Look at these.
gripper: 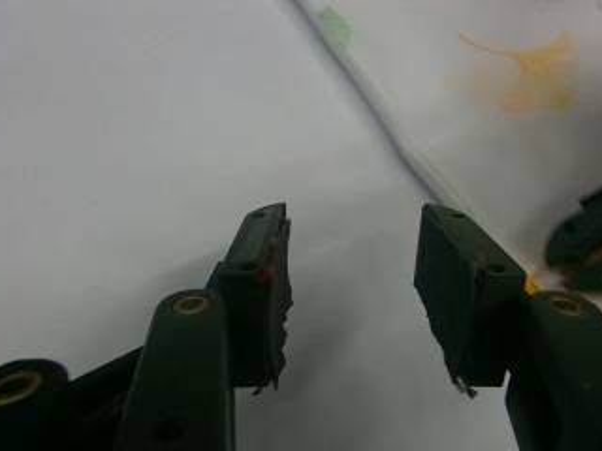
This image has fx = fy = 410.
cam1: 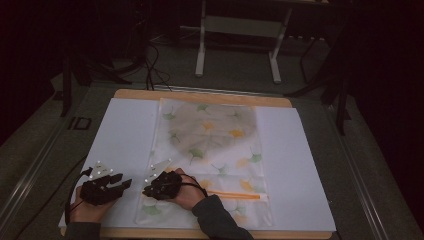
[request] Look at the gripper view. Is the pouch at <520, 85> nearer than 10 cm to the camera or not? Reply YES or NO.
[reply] NO
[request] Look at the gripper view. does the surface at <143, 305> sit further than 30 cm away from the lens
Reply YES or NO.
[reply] NO
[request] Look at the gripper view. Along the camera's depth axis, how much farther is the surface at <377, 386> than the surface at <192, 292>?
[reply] ~5.5 cm
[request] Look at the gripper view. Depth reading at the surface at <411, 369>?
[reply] ~13.3 cm
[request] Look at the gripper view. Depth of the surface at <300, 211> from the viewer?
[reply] ~15.7 cm
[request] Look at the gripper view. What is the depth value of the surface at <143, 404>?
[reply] ~5.1 cm
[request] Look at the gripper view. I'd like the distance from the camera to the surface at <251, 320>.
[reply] ~7.7 cm
